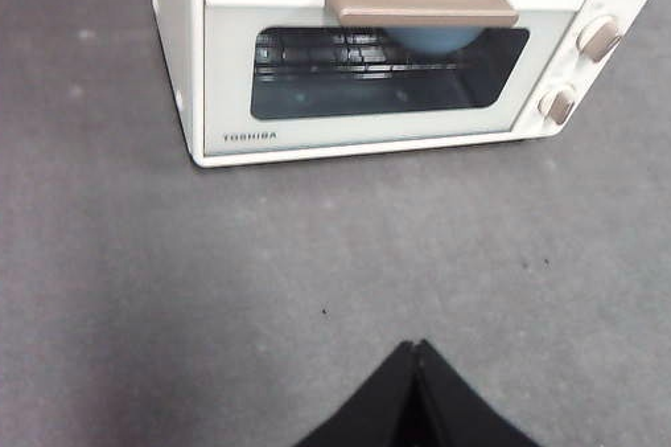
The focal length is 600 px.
Question: How far ahead of the fingertips, in the direction they point, is the handle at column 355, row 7?
Answer: roughly 0.282 meters

Question: how do i move the hand so it points straight at the handle, left/right and up/down
Answer: 0.036 meters left, 0.076 meters up

